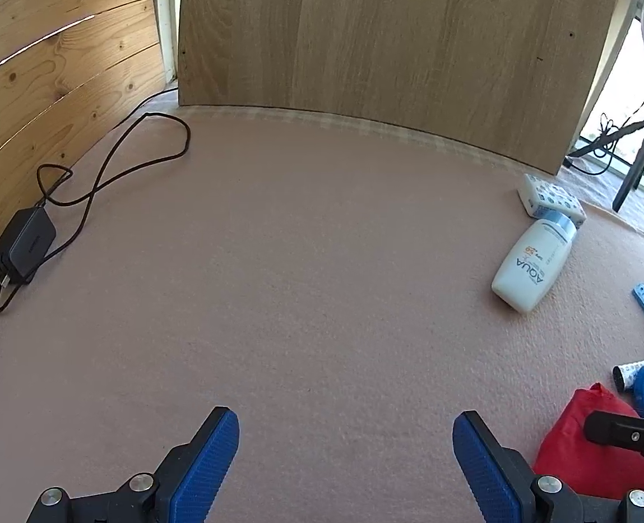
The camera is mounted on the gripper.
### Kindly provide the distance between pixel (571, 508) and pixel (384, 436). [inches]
5.3 inches.

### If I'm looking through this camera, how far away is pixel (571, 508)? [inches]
1.8 inches.

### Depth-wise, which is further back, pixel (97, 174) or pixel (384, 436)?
Pixel (97, 174).

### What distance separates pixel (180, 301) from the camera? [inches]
8.8 inches.

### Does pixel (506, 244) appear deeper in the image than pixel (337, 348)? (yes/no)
Yes.

